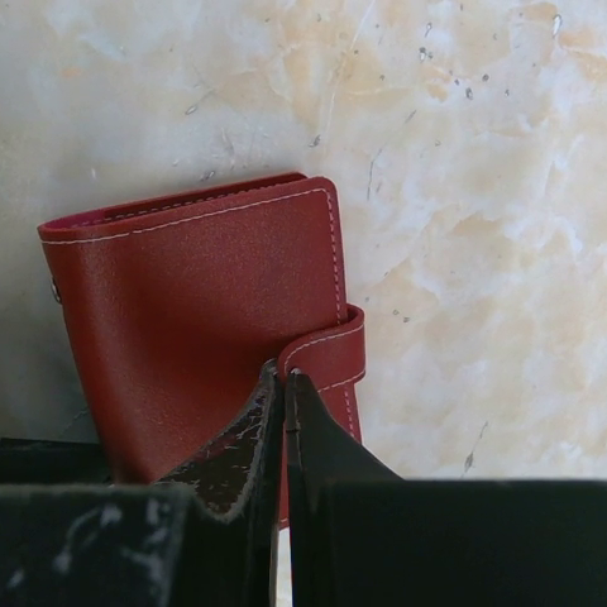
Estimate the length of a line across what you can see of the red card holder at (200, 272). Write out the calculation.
True size: about 7.4 cm
Edge pixels: (74, 355), (346, 300)
Size in pixels = sqrt((346 - 74)^2 + (355 - 300)^2) = 278 px
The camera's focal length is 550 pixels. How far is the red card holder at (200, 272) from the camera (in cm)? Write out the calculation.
Distance from the camera = focal length * true size / size in pixels = 550 * 7.4 / 278 = 14.6 cm
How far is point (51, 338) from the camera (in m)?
0.147
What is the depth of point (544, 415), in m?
0.235
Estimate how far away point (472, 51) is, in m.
0.169
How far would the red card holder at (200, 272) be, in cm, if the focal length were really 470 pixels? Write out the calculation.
Distance from the camera = focal length * true size / size in pixels = 470 * 7.4 / 278 = 12.5 cm
